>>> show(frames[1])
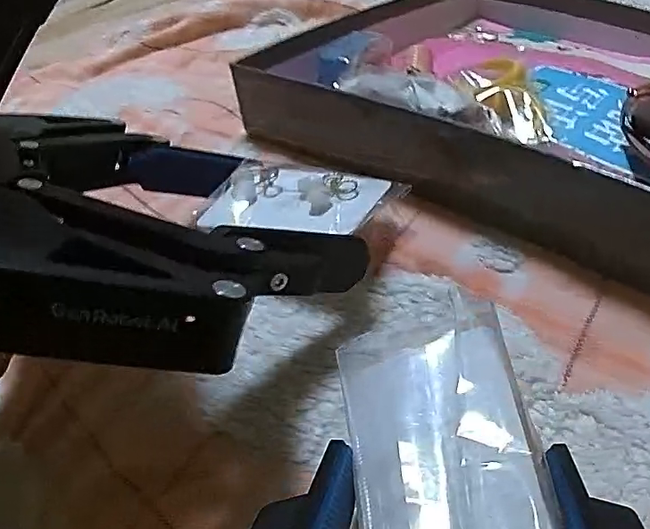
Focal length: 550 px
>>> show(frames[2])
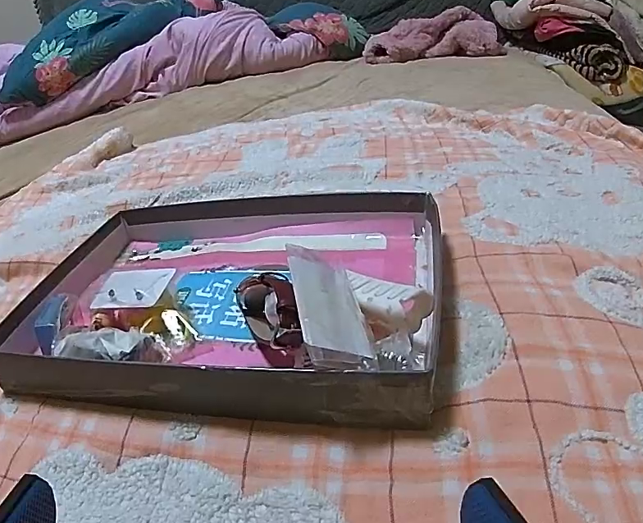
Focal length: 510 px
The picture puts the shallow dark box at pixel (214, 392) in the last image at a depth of 26.0 cm.
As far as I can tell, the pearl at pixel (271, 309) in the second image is 29.6 cm from the camera.
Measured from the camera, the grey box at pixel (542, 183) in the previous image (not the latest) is 16.7 cm away.
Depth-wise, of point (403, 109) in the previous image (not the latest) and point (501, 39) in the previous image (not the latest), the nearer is point (403, 109) in the previous image (not the latest).
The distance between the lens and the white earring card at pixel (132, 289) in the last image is 34.9 cm.
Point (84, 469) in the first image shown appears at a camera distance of 16.0 cm.
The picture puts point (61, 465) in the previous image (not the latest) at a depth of 16.4 cm.
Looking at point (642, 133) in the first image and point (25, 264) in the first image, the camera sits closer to point (25, 264) in the first image.
